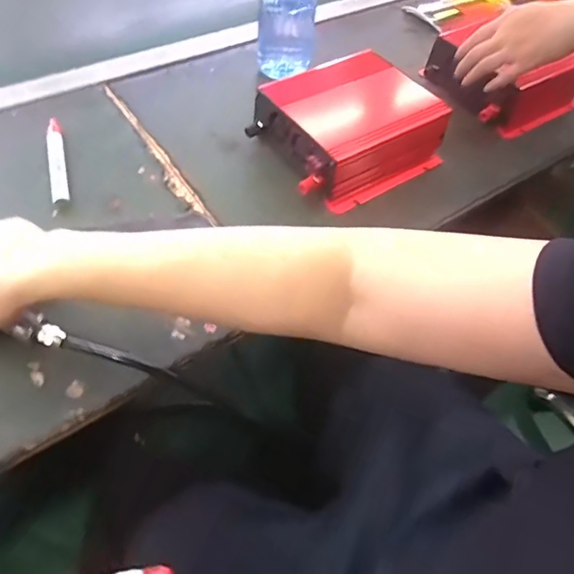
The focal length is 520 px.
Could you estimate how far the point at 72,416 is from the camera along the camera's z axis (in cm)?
39.7

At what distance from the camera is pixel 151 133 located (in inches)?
22.72

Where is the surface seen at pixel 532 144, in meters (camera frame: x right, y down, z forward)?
(0.302, -0.177, 0.613)

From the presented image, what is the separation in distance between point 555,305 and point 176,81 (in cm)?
53.9

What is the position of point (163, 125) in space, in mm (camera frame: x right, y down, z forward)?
(-142, -189, 578)

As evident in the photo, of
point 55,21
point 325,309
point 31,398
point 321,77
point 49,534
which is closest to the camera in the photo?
point 325,309

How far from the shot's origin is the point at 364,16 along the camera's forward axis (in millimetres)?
757

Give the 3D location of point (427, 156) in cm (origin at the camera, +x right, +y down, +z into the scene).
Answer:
(16.0, -15.1, 56.9)

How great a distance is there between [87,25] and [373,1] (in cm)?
50.0

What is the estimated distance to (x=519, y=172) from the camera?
23.23 inches

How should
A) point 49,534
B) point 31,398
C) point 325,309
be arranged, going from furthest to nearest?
point 49,534
point 31,398
point 325,309

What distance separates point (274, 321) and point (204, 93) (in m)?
0.390

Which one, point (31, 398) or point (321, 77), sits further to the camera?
point (321, 77)

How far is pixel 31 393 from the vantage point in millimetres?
404

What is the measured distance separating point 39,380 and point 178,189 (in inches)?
8.95

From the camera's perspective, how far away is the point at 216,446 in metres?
1.129

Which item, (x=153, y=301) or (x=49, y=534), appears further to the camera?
(x=49, y=534)

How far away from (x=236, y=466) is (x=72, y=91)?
2.677 feet

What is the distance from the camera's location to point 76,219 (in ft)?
1.635

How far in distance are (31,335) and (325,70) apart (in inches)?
16.00

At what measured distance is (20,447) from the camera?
1.255 feet

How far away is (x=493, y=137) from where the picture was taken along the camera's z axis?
2.009ft

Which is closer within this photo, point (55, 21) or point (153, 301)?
point (153, 301)
